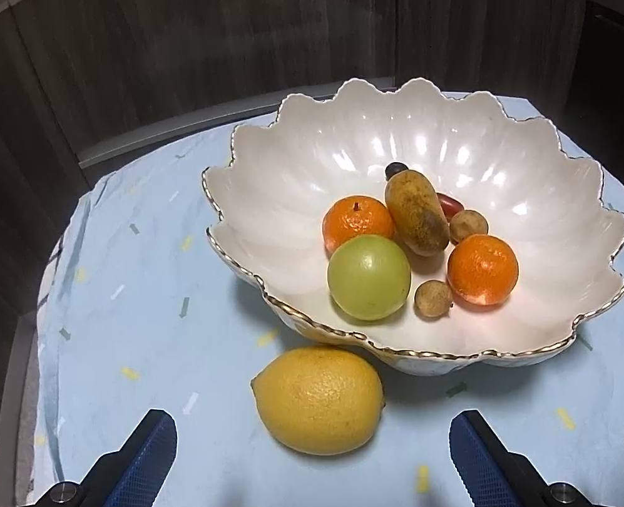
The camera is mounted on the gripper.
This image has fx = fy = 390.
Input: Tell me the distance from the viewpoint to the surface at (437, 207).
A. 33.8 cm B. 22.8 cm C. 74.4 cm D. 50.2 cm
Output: B.
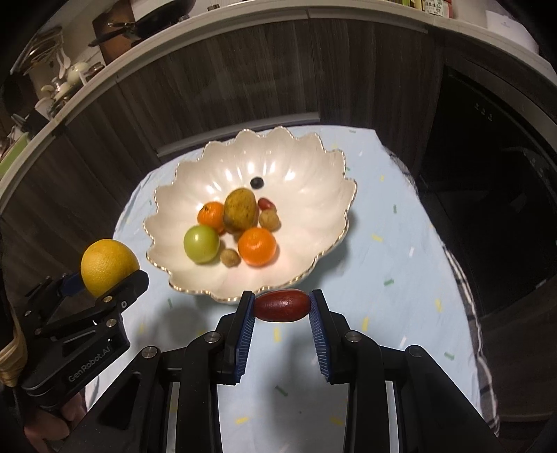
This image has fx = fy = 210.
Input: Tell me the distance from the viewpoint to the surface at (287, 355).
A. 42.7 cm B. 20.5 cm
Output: B.
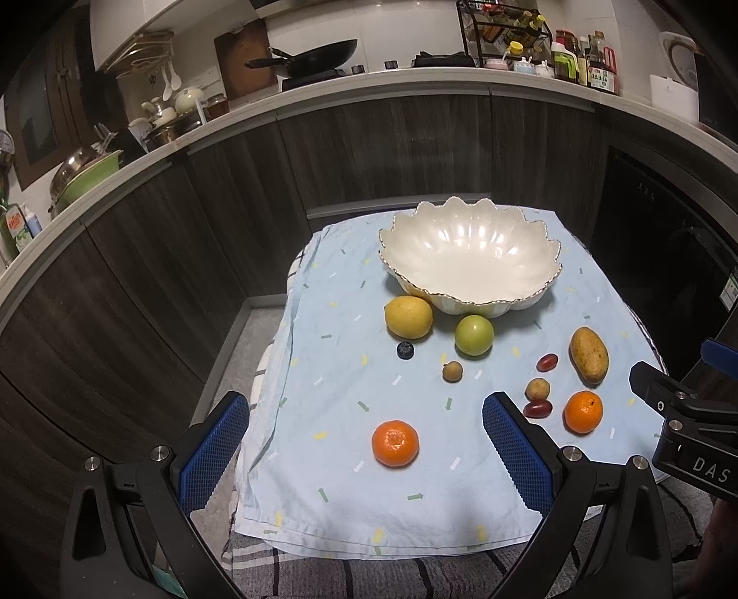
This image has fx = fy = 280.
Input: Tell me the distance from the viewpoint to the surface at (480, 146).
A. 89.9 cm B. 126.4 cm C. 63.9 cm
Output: C.
